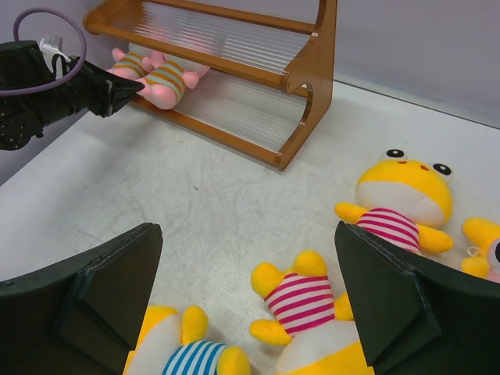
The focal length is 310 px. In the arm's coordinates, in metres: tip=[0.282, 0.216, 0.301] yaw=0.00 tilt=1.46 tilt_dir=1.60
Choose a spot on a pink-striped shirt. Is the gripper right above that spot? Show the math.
Pink-striped shirt: at (301, 304)
Going straight down, the gripper lands at: (287, 318)
Gap right in the picture ≈ 0.016 m
Gap up in the picture ≈ 0.014 m
Picture right, in the arm's axes = (cos(yaw), sin(yaw)) = (cos(0.00), sin(0.00)) = (1.000, 0.000)
Picture up, in the arm's axes = (-sin(yaw), cos(yaw)) = (0.000, 1.000)
Move = gap right · picture right + gap up · picture up = 0.016 · (1.000, 0.000) + 0.014 · (0.000, 1.000) = (0.016, 0.014) m
Goal = tip + move = (0.282, 0.216) + (0.016, 0.014) = (0.298, 0.230) m
Length of the move = √(0.016² + 0.014²) = 0.021 m
Lined up (within 0.02 m)? 0.021 ≥ 0.02, so no
